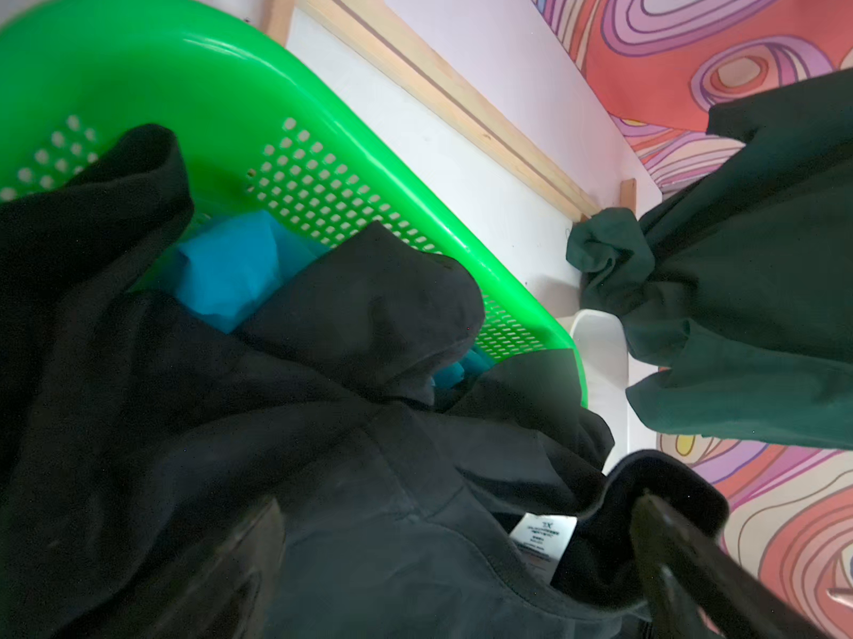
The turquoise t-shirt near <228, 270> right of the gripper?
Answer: Nope
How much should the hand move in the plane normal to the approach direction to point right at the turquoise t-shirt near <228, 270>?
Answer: It's 9.9 cm left and 3.3 cm up.
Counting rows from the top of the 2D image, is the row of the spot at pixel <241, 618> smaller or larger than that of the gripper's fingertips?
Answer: The row number is larger for the spot at pixel <241, 618>.
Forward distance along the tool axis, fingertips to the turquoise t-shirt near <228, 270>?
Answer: About 8.6 cm along the axis.
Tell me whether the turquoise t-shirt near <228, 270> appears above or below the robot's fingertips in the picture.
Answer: In the picture, the turquoise t-shirt near <228, 270> is above the robot's fingertips.
